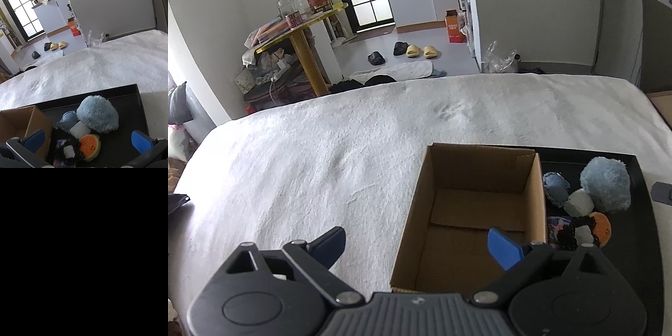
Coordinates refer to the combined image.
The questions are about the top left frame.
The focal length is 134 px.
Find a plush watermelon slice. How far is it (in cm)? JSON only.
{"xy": [90, 145], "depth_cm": 24.2}
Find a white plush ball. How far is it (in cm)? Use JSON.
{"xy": [79, 129], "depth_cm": 27.9}
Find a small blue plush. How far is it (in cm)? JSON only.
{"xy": [69, 119], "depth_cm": 31.9}
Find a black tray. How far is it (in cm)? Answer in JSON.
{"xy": [142, 108], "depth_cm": 26.7}
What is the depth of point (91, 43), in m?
1.305
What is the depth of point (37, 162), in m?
0.060
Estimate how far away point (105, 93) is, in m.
0.331
